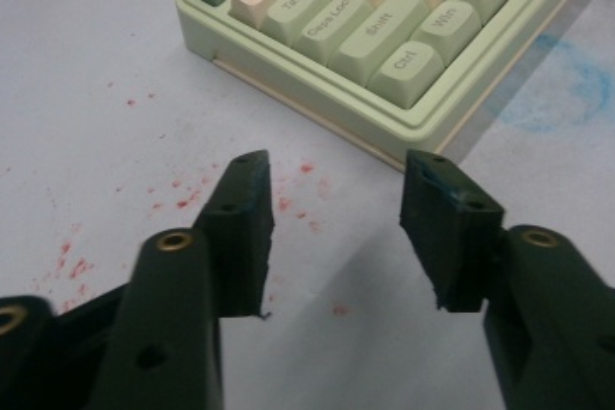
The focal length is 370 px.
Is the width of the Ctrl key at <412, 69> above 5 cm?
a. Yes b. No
b. No
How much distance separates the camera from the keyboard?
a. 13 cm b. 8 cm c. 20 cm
a. 13 cm
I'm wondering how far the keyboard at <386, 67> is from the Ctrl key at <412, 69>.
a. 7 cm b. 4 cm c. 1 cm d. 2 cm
c. 1 cm
